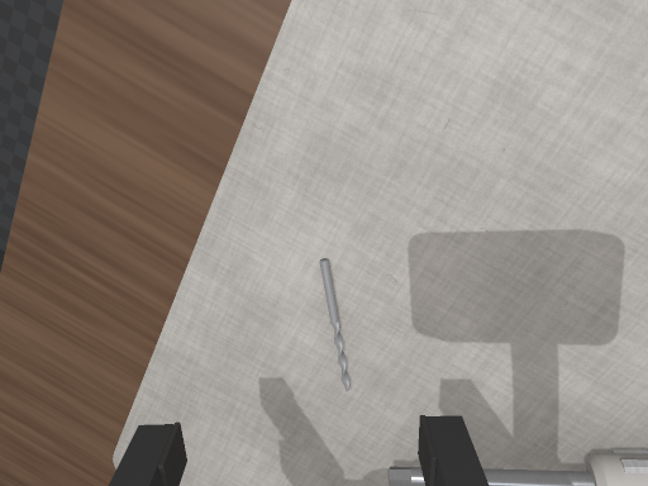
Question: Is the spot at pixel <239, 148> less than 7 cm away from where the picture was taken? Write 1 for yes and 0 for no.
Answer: 0

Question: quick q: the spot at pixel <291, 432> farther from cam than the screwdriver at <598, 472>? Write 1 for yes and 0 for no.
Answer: 1

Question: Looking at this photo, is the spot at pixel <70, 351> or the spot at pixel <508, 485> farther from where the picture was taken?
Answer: spot at pixel <70, 351>

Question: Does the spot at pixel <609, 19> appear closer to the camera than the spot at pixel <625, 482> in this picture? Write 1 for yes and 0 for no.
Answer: 1

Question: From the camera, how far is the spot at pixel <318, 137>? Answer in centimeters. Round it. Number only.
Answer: 17

